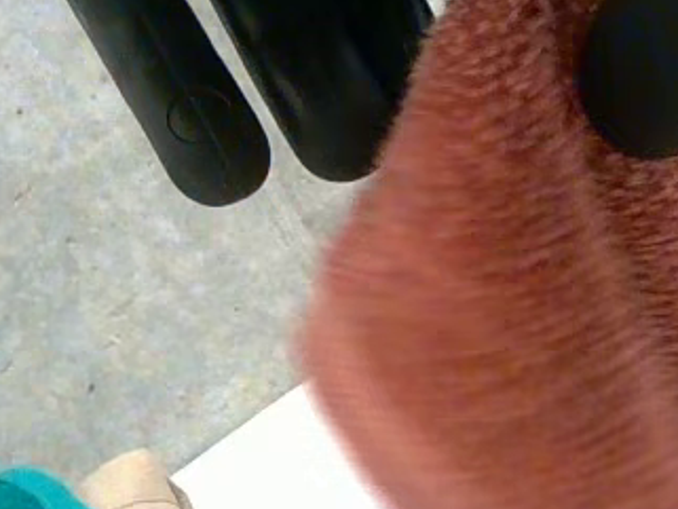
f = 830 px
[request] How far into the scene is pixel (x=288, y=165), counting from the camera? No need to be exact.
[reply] Roughly 0.74 m.
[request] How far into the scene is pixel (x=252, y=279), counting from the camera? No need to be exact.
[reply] Roughly 0.74 m.
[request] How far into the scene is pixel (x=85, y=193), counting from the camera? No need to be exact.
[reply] Roughly 0.70 m.
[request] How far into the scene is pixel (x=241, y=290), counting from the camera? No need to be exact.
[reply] Roughly 0.74 m.
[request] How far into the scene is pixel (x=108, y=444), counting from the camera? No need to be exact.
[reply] Roughly 0.72 m.
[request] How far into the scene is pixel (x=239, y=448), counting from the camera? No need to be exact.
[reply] Roughly 0.69 m.
